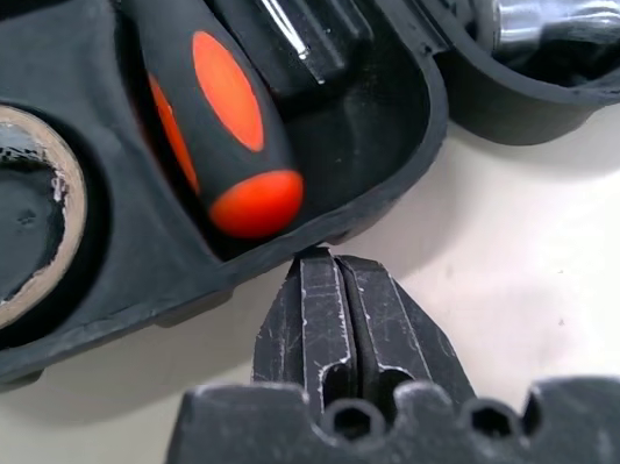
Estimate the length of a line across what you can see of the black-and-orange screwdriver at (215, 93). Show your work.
True size ≈ 2.5 cm
Opposite edges: (162, 118), (257, 75)
Size in pixels = √((257 − 162)² + (118 − 75)²) = 104 px
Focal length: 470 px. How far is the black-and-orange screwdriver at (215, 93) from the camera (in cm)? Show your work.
Distance = focal length × true size / size in pixels = 470 × 2.5 / 104 = 11.3 cm
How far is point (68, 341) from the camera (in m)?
0.090
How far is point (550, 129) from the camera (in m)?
0.129
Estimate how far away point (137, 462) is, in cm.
10.7
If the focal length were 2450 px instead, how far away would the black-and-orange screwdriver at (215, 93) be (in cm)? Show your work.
Distance = focal length × true size / size in pixels = 2450 × 2.5 / 104 = 58.9 cm
